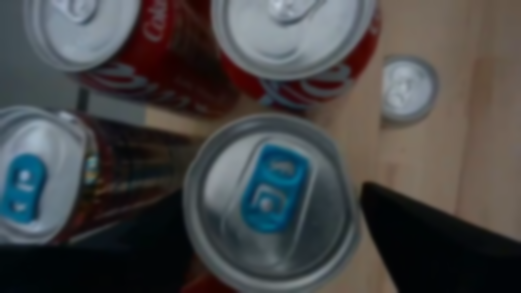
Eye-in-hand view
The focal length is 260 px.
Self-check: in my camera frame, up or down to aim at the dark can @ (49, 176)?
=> up
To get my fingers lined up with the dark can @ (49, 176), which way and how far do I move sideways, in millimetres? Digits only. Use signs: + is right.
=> -81
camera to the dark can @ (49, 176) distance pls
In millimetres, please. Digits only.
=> 86
